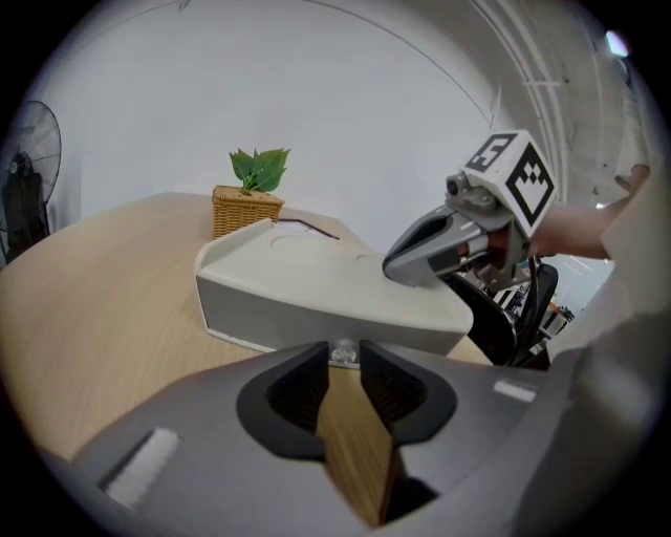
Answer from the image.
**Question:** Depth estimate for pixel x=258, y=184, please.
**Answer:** 13.8 in.

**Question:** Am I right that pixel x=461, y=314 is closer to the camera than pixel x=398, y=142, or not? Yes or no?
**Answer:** Yes.

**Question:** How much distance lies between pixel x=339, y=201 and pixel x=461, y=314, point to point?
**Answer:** 34.5 in.

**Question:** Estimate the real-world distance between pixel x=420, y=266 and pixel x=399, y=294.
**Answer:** 1.3 in.

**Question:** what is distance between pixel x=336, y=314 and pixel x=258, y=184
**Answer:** 15.8 in.

